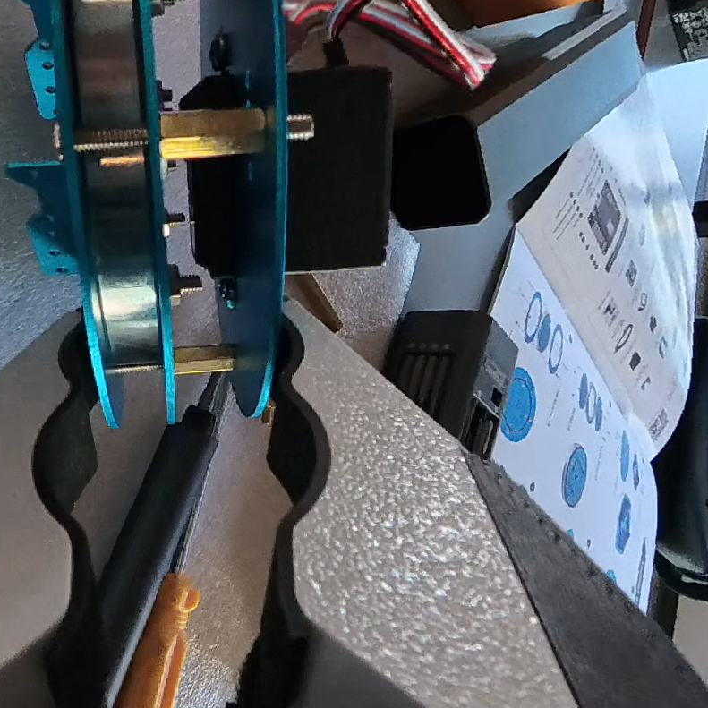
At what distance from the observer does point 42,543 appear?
2.93 inches

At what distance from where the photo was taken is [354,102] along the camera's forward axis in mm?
143

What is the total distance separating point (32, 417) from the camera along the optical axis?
0.092 meters

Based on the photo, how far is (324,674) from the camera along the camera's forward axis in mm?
70
